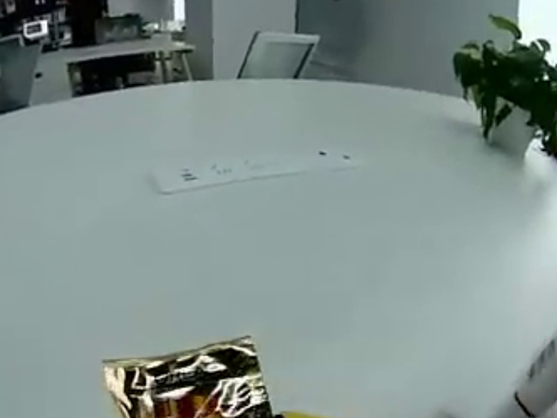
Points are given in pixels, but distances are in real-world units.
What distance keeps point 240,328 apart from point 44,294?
15.2cm

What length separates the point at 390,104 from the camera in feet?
3.081

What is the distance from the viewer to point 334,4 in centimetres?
294.5

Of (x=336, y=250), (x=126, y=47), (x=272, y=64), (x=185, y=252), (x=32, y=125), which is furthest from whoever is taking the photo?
(x=126, y=47)

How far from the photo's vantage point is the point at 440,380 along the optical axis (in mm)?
207

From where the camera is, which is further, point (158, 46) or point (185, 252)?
point (158, 46)

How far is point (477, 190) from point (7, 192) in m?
0.672

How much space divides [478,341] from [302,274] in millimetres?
161

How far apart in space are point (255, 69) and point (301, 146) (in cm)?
69.5

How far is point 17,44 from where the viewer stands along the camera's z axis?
7.142ft

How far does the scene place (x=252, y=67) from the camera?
3.583ft

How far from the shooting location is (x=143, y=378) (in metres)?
0.110

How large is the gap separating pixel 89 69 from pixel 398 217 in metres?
2.942

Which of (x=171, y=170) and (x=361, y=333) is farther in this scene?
(x=171, y=170)

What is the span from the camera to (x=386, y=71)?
108.65 inches

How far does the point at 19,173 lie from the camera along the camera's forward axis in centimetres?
38.7

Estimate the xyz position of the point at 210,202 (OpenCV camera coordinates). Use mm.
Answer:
(-69, -7, 359)

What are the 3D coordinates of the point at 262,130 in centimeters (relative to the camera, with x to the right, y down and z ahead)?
(-2.3, -13.0, 57.7)

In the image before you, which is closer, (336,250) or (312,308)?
(312,308)

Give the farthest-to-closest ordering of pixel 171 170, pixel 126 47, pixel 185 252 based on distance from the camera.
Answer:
pixel 126 47, pixel 171 170, pixel 185 252

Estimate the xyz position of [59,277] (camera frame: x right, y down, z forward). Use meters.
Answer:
(-0.171, 0.052, 0.237)

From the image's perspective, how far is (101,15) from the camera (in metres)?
2.914

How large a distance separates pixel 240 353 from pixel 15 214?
325mm
